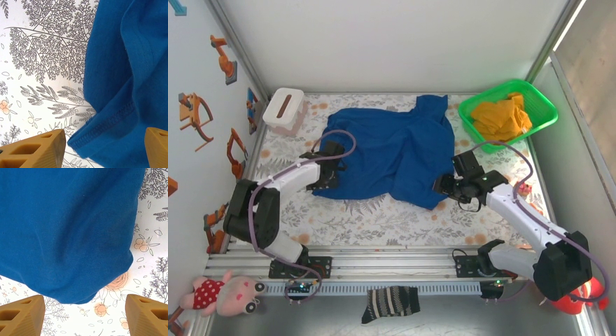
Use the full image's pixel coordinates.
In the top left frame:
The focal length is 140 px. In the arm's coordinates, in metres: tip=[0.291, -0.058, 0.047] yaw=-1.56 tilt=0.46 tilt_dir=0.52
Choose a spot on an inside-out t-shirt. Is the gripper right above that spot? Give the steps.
Inside-out t-shirt: at (159, 70)
Going straight down, the gripper lands at: (110, 126)
Error right in the picture ~ 0.039 m
Error up in the picture ~ 0.044 m
Picture right, in the arm's axes = (cos(yaw), sin(yaw)) = (cos(-1.56), sin(-1.56)) = (0.011, -1.000)
Picture up, in the arm's axes = (-sin(yaw), cos(yaw)) = (1.000, 0.011)
Move = error right * picture right + error up * picture up = 0.039 * (0.011, -1.000) + 0.044 * (1.000, 0.011) = (0.044, -0.039) m
Target = tip + move = (0.291, -0.058) + (0.044, -0.039) = (0.335, -0.097) m
Length of the move = sqrt(0.044**2 + (-0.039)**2) = 0.059 m
Lined up (within 0.02 m)? 0.059 >= 0.02, so no
